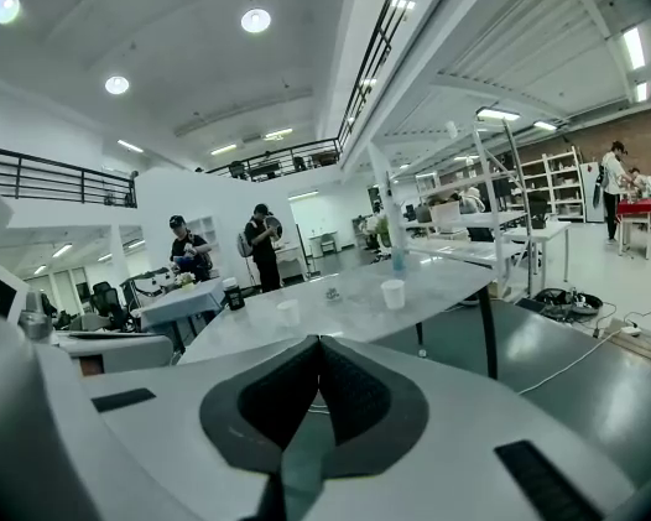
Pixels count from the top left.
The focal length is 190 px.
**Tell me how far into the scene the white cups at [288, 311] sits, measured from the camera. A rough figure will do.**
0.6 m.

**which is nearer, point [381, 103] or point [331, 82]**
Looks like point [381, 103].

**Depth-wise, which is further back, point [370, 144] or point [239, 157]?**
That's point [239, 157].

